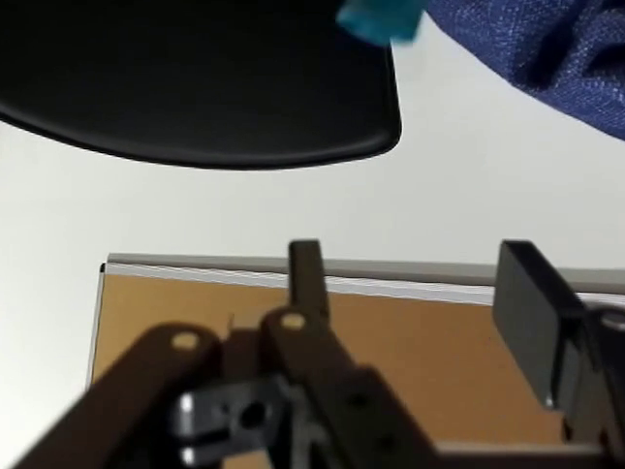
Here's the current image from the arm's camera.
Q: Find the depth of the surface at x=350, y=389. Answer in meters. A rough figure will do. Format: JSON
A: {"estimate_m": 0.10}
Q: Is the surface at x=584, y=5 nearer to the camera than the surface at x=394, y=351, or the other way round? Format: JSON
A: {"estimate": "surface at x=584, y=5"}
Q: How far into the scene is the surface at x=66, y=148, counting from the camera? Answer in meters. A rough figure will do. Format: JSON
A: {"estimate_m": 1.48}
